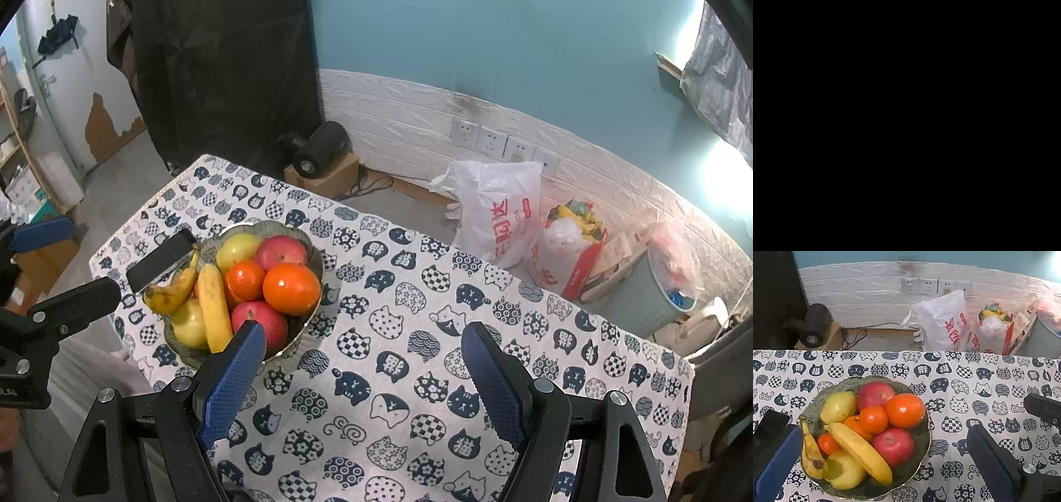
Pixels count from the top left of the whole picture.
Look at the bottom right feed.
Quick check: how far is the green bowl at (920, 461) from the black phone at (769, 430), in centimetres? Around 32.7 cm.
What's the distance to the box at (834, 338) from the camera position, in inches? 37.6 in.
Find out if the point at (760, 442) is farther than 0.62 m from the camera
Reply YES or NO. NO.
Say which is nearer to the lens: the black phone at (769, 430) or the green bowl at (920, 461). Closer: the green bowl
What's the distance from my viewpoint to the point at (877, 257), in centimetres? Around 76.4 cm.
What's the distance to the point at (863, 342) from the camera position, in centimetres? About 105.6 cm from the camera.
